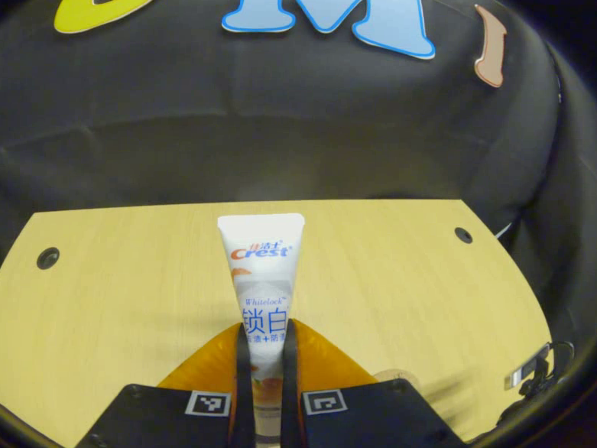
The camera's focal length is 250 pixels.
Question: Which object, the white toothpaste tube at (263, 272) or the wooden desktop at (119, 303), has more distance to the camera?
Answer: It's the wooden desktop.

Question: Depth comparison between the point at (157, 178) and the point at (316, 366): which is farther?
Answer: The point at (157, 178) is further away.

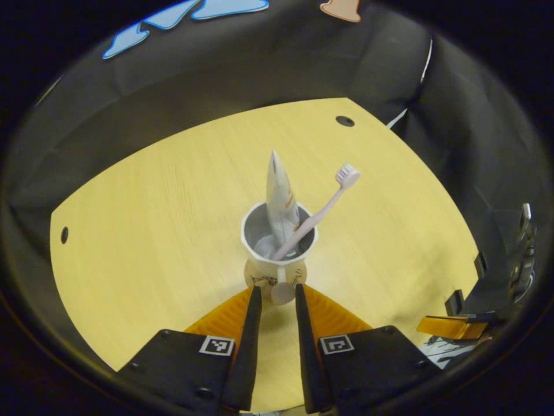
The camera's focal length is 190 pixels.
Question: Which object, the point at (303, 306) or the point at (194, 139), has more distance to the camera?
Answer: It's the point at (194, 139).

